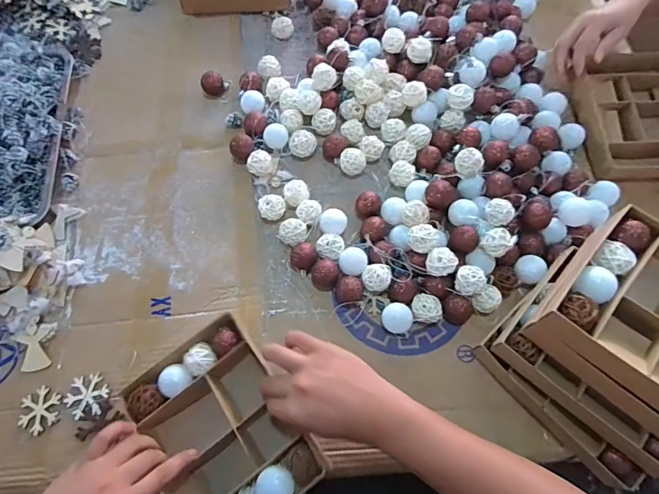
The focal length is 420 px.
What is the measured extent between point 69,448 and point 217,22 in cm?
73.3

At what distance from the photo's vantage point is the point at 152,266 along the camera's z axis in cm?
58.2

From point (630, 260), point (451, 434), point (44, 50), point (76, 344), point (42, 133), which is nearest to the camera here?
point (451, 434)

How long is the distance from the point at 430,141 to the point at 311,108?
0.632 feet

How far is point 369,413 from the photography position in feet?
1.285

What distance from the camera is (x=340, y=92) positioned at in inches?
28.02

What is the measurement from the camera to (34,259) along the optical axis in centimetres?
54.9

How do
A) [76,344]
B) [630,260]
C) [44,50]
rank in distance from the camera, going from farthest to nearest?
[44,50], [76,344], [630,260]

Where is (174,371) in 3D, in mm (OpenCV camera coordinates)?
(-185, 148, 488)

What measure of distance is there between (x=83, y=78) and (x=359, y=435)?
71.3 cm

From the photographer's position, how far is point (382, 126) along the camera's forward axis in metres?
0.676

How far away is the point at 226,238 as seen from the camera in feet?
1.998

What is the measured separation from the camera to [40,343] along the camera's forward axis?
524 mm

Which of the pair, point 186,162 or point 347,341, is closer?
point 347,341

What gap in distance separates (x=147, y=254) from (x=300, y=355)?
30.5 centimetres

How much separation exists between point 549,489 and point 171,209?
1.814 ft

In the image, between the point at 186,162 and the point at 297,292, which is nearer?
the point at 297,292

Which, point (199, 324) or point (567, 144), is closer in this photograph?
point (199, 324)

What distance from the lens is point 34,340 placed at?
0.524 metres

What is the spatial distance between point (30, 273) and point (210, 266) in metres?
0.242

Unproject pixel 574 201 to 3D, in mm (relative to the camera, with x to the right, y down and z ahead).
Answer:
(336, -64, 611)

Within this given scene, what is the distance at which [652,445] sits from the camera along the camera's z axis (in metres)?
0.478

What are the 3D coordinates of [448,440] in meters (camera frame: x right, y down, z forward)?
(0.104, 0.172, 0.383)
